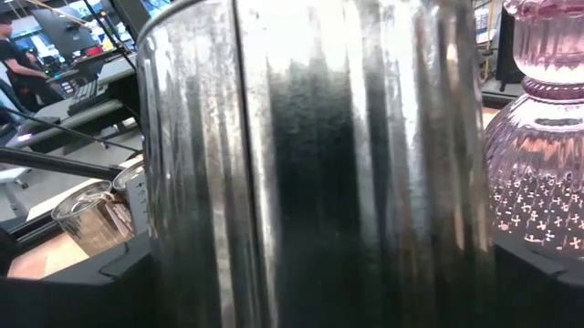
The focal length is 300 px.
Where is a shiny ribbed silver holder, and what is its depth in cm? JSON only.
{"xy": [315, 167], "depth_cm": 5.6}
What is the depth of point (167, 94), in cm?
6.3
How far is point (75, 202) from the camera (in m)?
0.383
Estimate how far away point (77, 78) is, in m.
3.200
